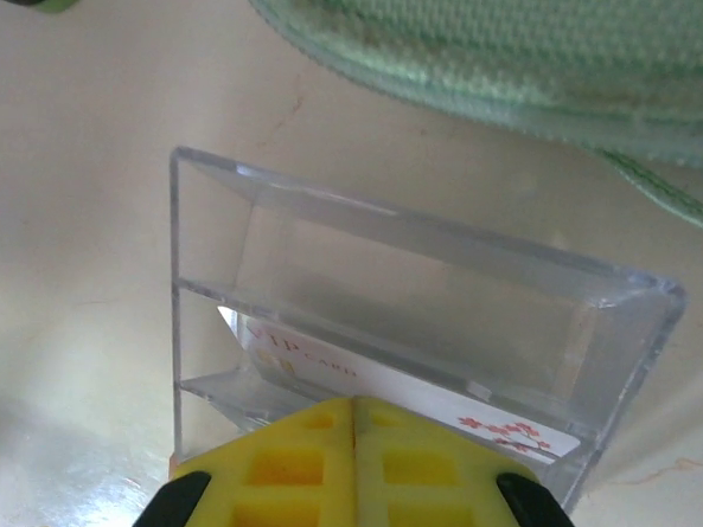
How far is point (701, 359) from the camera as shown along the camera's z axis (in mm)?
131

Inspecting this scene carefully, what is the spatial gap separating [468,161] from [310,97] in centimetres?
5.6

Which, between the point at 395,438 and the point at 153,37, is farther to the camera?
the point at 153,37

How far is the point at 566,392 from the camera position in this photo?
0.475ft

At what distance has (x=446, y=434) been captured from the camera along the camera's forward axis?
0.246ft

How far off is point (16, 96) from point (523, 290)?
0.22 m

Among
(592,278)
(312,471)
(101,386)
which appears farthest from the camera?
(101,386)

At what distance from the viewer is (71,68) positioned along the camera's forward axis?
18.2 cm

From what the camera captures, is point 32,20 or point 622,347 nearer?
point 622,347

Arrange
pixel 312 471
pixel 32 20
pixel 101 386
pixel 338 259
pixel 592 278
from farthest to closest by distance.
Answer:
pixel 101 386 > pixel 32 20 > pixel 338 259 > pixel 592 278 > pixel 312 471

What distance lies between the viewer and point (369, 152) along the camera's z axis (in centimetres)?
15.0

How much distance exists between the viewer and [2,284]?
0.22m

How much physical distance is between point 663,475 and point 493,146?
112mm

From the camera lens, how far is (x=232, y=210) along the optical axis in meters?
0.17

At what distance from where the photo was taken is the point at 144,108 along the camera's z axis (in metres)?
0.17

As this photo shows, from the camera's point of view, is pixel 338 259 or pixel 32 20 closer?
pixel 338 259

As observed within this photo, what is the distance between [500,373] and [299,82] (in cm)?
11.6

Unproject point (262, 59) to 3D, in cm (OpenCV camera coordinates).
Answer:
(-3.0, -6.9, 15.5)

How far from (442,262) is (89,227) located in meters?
0.15

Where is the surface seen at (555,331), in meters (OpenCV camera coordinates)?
(0.062, 0.021, 0.142)

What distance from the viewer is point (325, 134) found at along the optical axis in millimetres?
154

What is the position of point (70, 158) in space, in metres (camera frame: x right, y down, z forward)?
(-0.118, -0.044, 0.192)

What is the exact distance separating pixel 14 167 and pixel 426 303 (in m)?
0.19
